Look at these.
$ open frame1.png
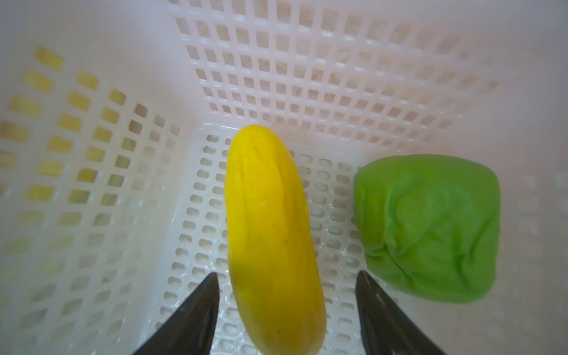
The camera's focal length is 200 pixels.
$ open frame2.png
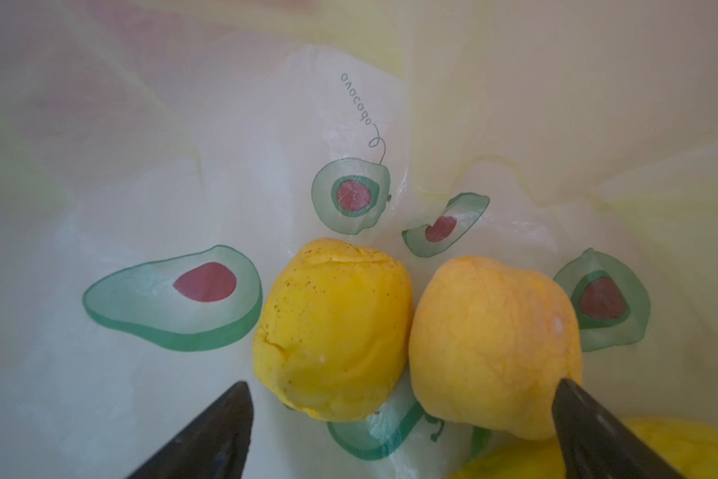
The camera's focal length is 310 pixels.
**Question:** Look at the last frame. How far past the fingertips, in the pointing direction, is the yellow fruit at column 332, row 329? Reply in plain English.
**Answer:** 2.4 cm more.

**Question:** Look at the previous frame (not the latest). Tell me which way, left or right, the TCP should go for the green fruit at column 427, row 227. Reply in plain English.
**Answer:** My answer: right.

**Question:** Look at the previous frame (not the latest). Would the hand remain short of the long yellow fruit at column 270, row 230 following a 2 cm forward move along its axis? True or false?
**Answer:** False.

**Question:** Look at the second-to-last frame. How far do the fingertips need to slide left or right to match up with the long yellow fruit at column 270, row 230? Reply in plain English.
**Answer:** For the long yellow fruit at column 270, row 230: 0.6 cm to the left.

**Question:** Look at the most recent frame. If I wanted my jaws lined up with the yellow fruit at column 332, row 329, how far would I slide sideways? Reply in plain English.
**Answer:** 2.4 cm to the left or so.

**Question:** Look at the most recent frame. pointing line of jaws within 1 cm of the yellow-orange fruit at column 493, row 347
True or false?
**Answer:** False.

